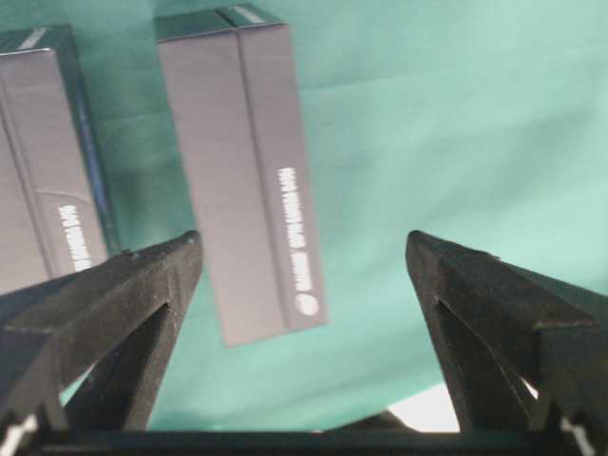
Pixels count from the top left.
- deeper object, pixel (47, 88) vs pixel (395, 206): Pixel (395, 206)
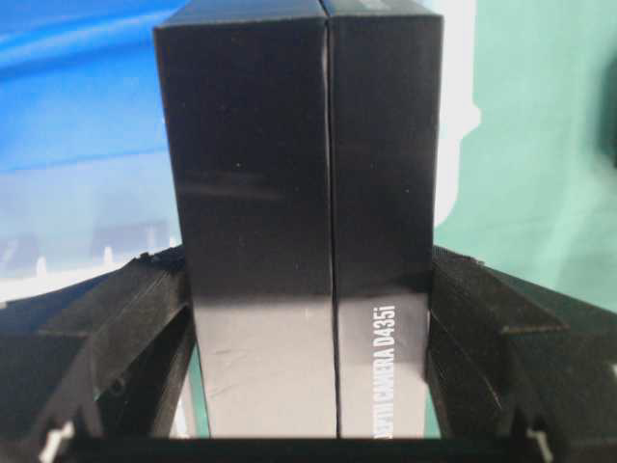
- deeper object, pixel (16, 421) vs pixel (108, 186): Pixel (108, 186)
